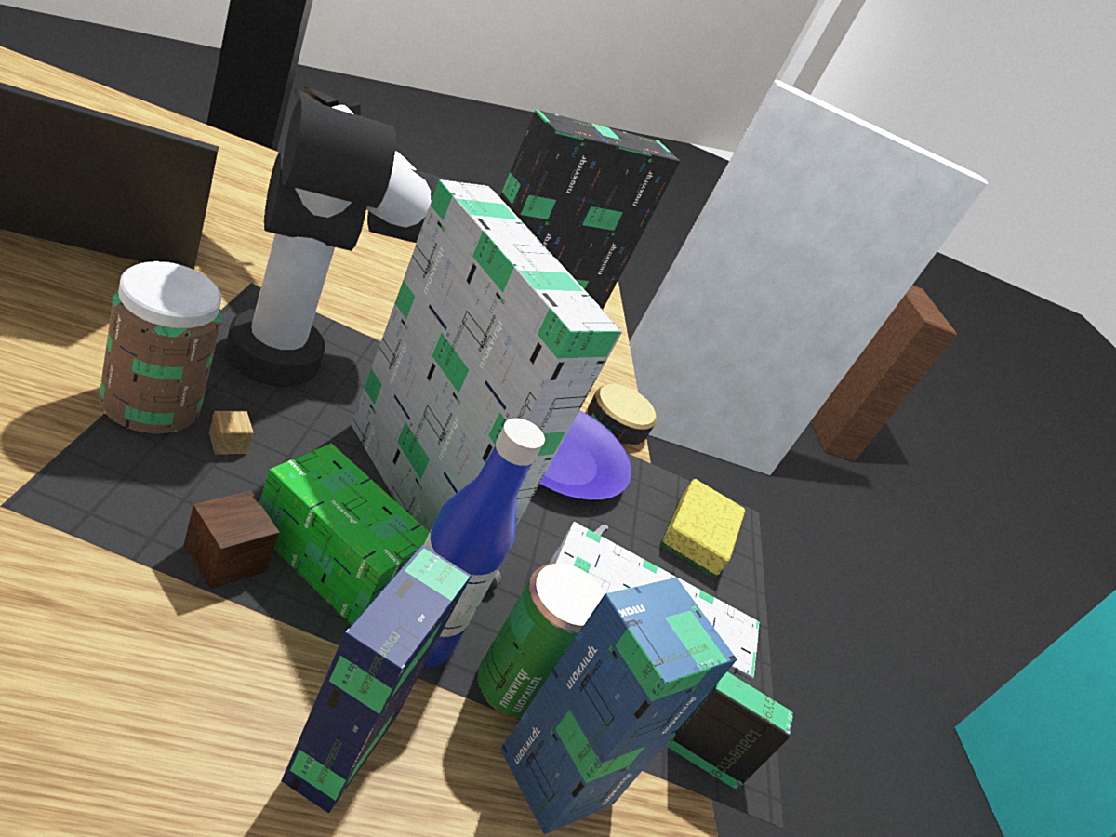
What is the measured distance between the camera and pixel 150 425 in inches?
29.78

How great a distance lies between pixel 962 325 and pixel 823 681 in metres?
3.276

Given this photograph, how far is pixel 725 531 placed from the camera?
957 millimetres

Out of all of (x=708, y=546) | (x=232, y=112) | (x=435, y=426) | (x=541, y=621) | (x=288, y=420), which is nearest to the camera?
(x=541, y=621)

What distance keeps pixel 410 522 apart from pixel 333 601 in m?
0.088

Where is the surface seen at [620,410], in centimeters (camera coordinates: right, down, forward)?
(7.7, -1.0, 106.2)

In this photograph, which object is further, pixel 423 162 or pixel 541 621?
pixel 423 162

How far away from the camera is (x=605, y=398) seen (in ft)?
3.508

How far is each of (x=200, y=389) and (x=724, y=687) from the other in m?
0.520

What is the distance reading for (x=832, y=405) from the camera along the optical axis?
286.1cm

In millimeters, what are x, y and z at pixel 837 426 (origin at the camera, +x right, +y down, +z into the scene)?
(907, 26, 2798)

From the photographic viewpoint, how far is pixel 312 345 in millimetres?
907

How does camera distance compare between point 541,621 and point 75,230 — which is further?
point 75,230

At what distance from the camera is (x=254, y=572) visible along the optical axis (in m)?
0.696

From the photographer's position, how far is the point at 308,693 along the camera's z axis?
0.639 metres

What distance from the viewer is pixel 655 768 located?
71.4 cm

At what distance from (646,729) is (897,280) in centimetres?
188.1

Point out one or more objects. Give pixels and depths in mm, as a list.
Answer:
- cube [231,432]: 772 mm
- sponge [703,529]: 943 mm
